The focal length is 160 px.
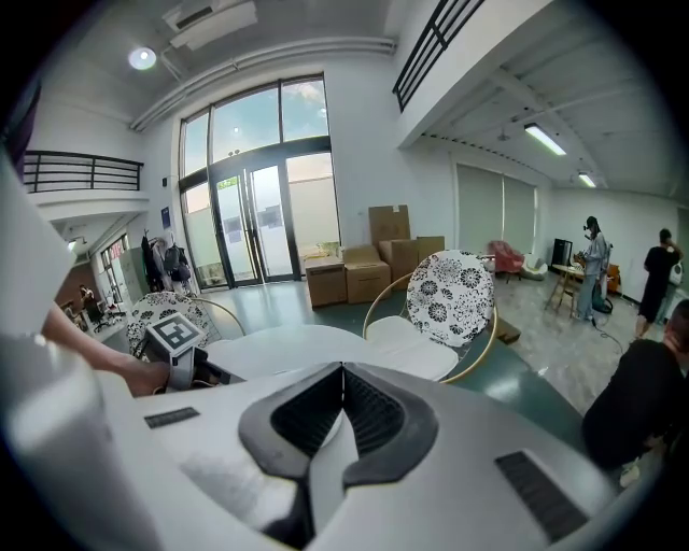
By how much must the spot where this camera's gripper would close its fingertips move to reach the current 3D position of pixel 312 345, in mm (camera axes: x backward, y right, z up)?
(-283, -72, -107)

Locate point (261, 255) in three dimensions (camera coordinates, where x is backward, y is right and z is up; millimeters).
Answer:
(-3002, -1645, 527)

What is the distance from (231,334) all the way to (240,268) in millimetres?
1875

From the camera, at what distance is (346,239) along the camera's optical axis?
2756 mm

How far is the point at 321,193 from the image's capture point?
2730mm

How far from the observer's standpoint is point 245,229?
2813mm

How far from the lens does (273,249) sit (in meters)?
3.004

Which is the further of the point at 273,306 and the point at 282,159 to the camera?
the point at 282,159

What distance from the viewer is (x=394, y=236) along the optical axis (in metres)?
2.488

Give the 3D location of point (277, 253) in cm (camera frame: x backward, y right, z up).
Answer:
(-303.5, -131.2, 56.3)

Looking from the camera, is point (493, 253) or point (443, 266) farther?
point (493, 253)

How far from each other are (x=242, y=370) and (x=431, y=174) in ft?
11.409

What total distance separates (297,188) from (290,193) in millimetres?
159

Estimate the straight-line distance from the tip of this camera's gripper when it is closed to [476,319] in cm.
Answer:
59.2

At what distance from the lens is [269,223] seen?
2.839 meters

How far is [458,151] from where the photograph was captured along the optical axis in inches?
87.58

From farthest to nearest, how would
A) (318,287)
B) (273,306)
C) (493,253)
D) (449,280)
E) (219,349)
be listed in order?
(493,253) → (273,306) → (318,287) → (449,280) → (219,349)

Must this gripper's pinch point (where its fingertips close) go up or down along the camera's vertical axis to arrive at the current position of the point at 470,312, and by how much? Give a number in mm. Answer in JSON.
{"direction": "down", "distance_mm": 57}

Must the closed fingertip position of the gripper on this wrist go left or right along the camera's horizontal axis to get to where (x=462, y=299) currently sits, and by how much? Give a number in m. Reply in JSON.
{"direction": "right", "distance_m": 0.461}

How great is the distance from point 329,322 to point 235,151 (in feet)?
11.784

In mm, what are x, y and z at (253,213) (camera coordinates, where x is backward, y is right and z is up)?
(-2738, -1726, 1307)

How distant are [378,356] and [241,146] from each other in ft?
12.925

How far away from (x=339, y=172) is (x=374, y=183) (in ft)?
1.972

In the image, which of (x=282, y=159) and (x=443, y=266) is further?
(x=282, y=159)

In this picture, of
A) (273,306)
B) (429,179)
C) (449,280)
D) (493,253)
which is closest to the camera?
(449,280)

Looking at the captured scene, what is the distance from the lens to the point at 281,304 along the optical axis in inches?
88.68

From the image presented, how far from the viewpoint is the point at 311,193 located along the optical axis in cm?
271.9
